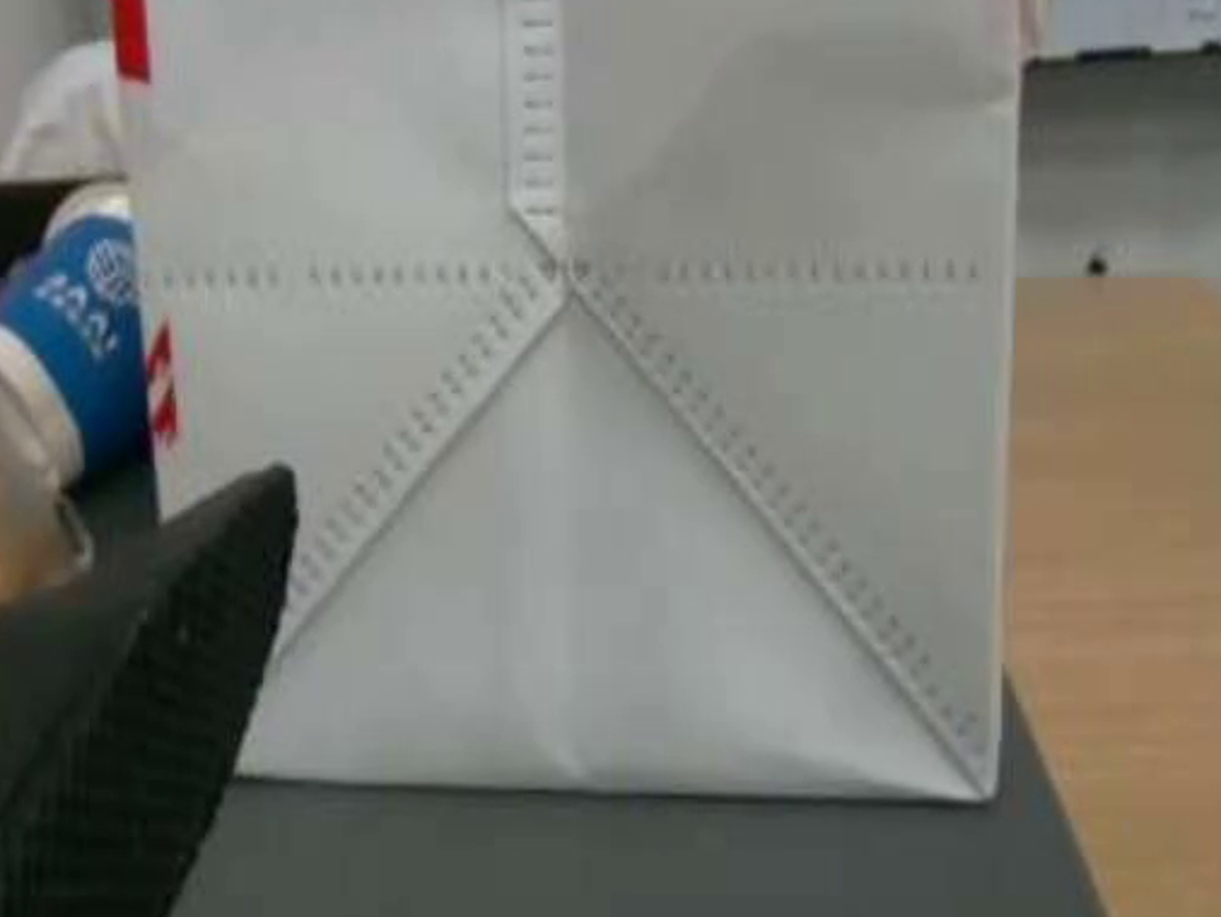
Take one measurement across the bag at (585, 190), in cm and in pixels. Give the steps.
Actual size ~ 19.0 cm
Edges: (133, 190), (1014, 190)
Size in the image = 1014 - 133 = 881 px
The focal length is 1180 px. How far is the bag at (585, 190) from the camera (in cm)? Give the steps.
Depth = focal length * actual size / size in the image = 1180 * 19.0 / 881 = 25.4 cm
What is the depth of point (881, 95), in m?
0.23
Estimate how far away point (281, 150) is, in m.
0.26
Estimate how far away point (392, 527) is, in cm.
26.8
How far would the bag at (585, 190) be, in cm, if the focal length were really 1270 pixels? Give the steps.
Depth = focal length * actual size / size in the image = 1270 * 19.0 / 881 = 27.4 cm
